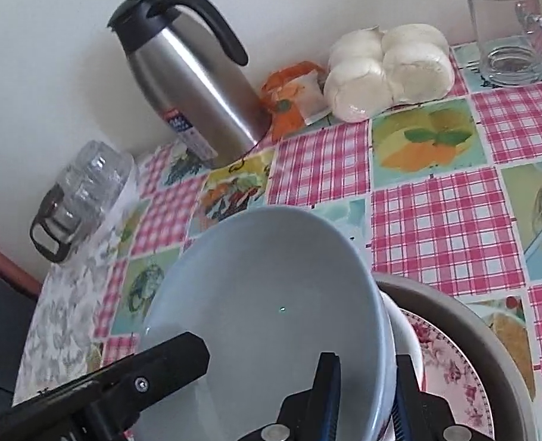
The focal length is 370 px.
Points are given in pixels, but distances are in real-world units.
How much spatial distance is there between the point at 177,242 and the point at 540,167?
1.404ft

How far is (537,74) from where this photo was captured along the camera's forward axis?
30.9 centimetres

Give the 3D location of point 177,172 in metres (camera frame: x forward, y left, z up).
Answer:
(0.598, 0.158, 0.081)

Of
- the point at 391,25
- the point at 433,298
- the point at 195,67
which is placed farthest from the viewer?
the point at 391,25

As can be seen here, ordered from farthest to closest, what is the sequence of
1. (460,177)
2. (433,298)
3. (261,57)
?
(261,57), (460,177), (433,298)

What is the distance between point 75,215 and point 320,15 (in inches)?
22.72

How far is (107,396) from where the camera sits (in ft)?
0.266

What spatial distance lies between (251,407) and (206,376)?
2.5cm

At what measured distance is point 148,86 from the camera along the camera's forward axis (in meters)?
0.446

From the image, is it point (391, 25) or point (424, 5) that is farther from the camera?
point (391, 25)

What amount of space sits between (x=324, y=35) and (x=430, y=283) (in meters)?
0.426

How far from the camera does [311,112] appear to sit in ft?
1.477

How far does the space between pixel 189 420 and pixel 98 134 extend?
0.767 metres

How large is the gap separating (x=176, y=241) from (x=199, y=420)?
36.4 centimetres

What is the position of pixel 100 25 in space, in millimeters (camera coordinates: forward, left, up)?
(541, 323, 348)

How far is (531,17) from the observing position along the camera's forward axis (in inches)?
10.09

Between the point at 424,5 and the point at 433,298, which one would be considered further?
the point at 424,5

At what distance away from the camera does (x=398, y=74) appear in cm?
35.9

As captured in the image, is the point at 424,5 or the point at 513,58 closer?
the point at 513,58

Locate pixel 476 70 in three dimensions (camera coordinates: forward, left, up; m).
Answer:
(0.381, -0.243, 0.200)

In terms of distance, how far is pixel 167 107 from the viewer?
0.458m

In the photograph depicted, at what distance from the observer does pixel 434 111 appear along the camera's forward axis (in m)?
0.365

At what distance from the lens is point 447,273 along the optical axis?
257mm
